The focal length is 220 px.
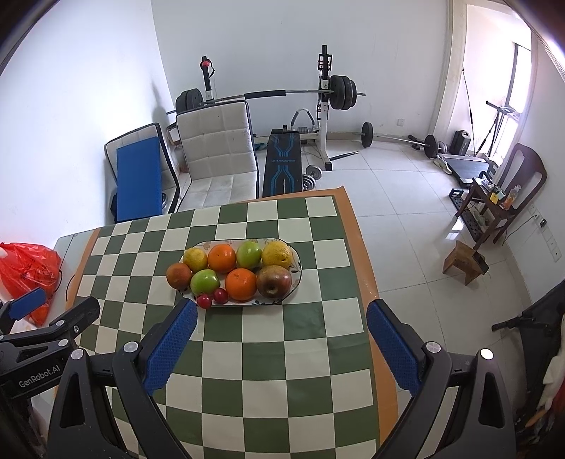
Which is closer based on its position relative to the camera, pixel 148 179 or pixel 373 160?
pixel 148 179

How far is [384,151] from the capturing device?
2.006 m

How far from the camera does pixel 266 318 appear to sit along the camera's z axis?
392mm

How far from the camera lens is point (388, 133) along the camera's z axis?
2090 mm

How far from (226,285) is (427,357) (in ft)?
1.208

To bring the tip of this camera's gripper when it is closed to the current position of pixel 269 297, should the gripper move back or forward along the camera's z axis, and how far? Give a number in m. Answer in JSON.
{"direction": "forward", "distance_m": 0.237}

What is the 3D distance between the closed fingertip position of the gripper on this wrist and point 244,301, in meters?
0.285

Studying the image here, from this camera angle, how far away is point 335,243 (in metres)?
0.486

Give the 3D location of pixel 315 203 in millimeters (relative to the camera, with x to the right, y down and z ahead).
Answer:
(91, -95, 566)

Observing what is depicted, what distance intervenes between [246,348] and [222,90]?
2124 millimetres

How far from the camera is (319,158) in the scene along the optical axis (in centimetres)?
194.7

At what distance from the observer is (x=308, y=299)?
0.410 m

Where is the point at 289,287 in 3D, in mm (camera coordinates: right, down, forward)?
(15, 83, 369)

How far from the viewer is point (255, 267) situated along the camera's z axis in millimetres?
438

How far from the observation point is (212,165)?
1.102m

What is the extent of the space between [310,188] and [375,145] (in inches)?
46.70

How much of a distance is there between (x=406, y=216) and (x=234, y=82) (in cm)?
188.8

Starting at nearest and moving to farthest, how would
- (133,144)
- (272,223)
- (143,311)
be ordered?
(143,311) < (272,223) < (133,144)

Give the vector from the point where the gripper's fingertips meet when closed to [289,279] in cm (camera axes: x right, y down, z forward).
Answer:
(1.4, 3.2, 24.1)

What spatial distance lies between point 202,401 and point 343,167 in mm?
1936

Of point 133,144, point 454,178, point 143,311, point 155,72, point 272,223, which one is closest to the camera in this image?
point 143,311

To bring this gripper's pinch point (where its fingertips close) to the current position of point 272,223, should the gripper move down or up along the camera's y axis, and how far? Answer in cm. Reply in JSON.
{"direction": "up", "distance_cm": 7.6}

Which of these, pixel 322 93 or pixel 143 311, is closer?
pixel 143 311

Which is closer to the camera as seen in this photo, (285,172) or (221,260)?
(221,260)

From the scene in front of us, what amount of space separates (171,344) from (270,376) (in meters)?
0.311

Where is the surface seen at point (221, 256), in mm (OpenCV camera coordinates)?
(-117, 33, 419)

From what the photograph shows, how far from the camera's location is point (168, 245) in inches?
20.09
